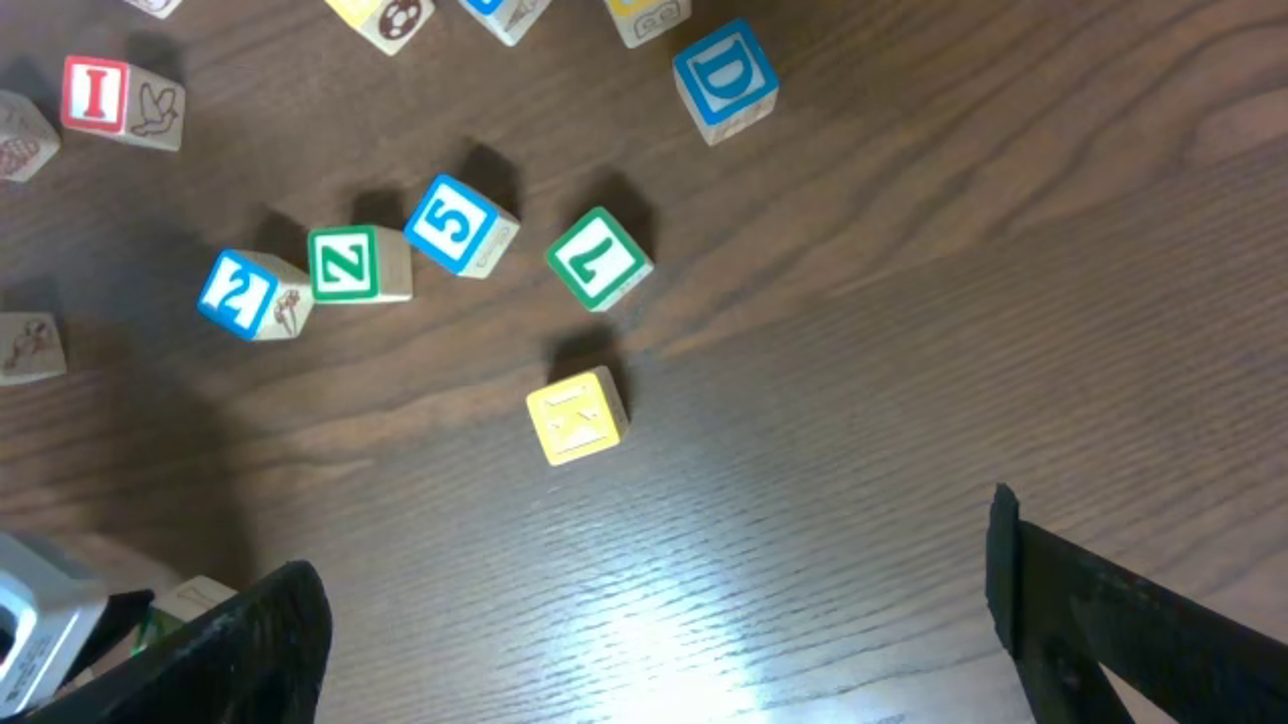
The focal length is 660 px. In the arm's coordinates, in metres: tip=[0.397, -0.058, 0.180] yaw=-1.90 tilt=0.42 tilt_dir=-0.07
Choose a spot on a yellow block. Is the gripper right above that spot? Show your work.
Yellow block: pixel (574, 409)
Going straight down, the gripper lands at: (689, 430)
Gap right in the image ≈ -0.044 m
Gap up in the image ≈ 0.011 m
Image right, in the arm's axes = (cos(yaw), sin(yaw)) = (cos(-1.90), sin(-1.90)) = (-0.323, -0.946)
Image up, in the arm's axes = (-sin(yaw), cos(yaw)) = (0.946, -0.323)
Move = gap right × image right + gap up × image up = -0.044 × (-0.323, -0.946) + 0.011 × (0.946, -0.323) = (0.025, 0.038) m
Goal = tip + move = (0.397, -0.058) + (0.025, 0.038) = (0.422, -0.020) m
Distance to move = √(0.025² + 0.038²) = 0.045 m
Lined up (within 0.02 m)? 0.045 ≥ 0.02, so no
